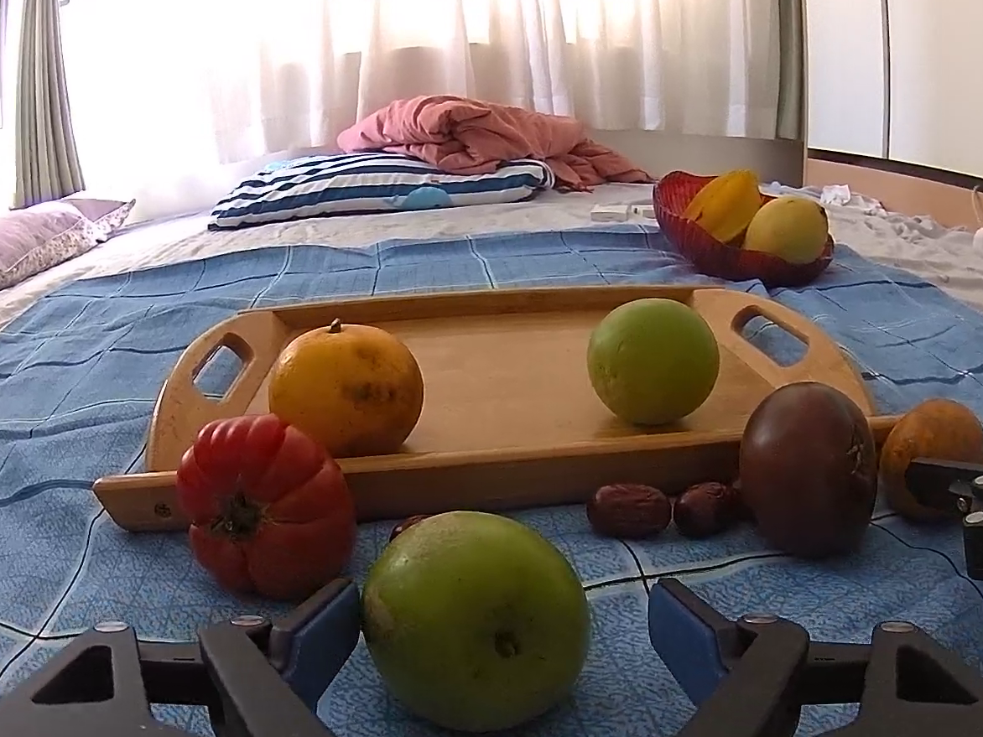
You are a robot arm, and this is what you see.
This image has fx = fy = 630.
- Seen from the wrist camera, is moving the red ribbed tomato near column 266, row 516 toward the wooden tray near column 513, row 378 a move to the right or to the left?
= right
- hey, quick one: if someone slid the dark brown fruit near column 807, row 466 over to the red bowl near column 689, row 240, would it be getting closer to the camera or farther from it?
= farther
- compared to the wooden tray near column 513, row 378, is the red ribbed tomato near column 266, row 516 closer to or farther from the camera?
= closer
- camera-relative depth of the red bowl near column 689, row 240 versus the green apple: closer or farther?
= farther
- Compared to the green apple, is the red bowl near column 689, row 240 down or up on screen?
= up
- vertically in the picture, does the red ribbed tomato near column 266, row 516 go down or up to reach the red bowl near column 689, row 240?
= up
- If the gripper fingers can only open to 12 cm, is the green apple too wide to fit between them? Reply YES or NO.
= NO
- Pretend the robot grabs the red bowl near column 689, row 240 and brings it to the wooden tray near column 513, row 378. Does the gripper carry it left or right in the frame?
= left
